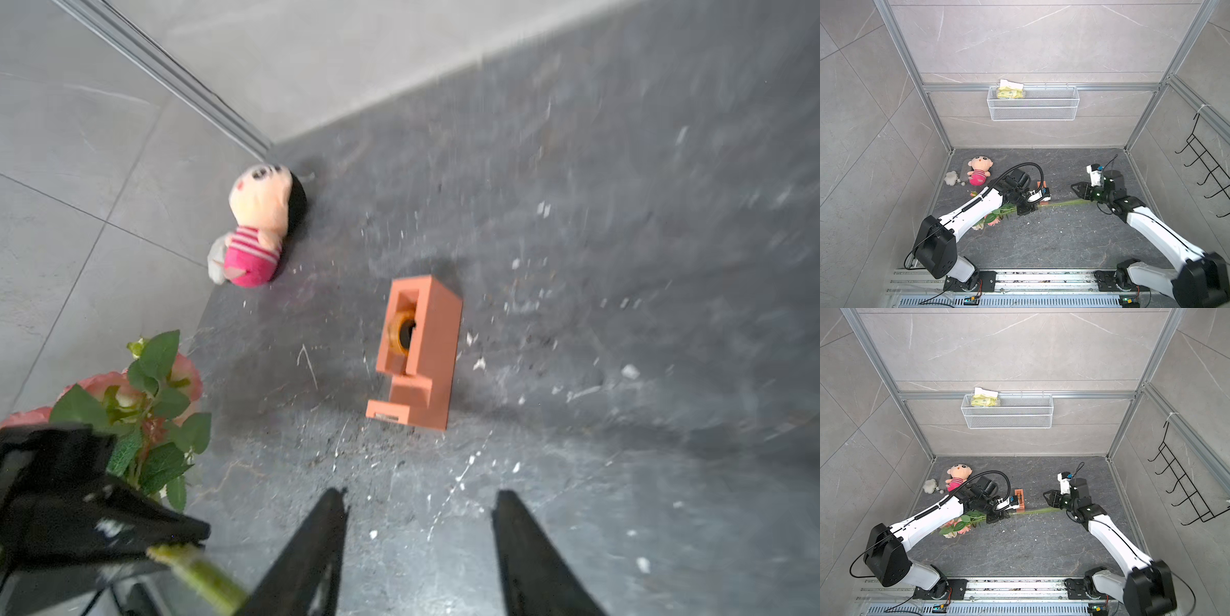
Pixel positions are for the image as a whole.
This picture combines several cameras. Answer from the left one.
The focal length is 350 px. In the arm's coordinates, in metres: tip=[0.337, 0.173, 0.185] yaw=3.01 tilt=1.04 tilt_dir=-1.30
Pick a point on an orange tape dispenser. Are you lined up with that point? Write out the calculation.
Orange tape dispenser: at (418, 350)
Going straight down, the gripper lands at: (578, 495)
Error right in the picture ≈ -0.089 m
Error up in the picture ≈ 0.093 m
Picture right, in the arm's axes = (cos(yaw), sin(yaw)) = (cos(3.01), sin(3.01)) = (-0.991, 0.131)
Picture up, in the arm's axes = (-sin(yaw), cos(yaw)) = (-0.131, -0.991)
Move = error right * picture right + error up * picture up = -0.089 * (-0.991, 0.131) + 0.093 * (-0.131, -0.991) = (0.076, -0.104) m
Target = tip + move = (0.337, 0.173) + (0.076, -0.104) = (0.413, 0.069) m
Distance to move = sqrt(0.076^2 + (-0.104)^2) = 0.129 m
Lined up (within 0.02 m)? 0.129 >= 0.02, so no
